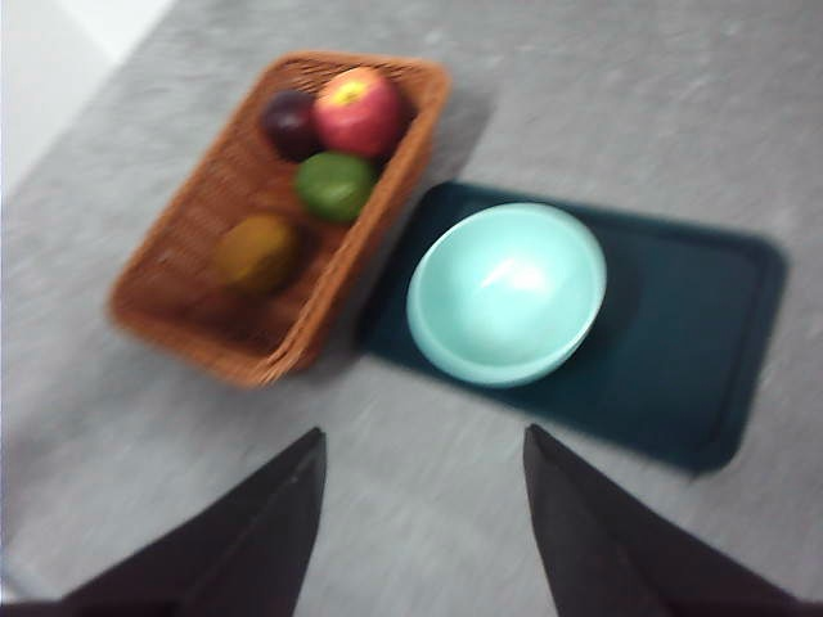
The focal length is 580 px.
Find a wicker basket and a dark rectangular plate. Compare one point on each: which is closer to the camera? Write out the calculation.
Wicker basket: pixel (170, 298), depth ≈ 49.9 cm
Dark rectangular plate: pixel (659, 382), depth ≈ 36.4 cm
Comparison: 36.4 < 49.9
Closer: dark rectangular plate
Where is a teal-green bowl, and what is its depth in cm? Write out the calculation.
Position in the image: (507, 289)
Edge pixels: (462, 380), (548, 206)
Size in pixels = √((548 - 462)² + (380 - 206)²) = 194 px
True size ≈ 12.8 cm
Depth = focal length × true size / size in pixels = 580 × 12.8 / 194 = 38.3 cm
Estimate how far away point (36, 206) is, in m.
0.67
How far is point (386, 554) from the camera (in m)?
0.37
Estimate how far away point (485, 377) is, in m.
0.35
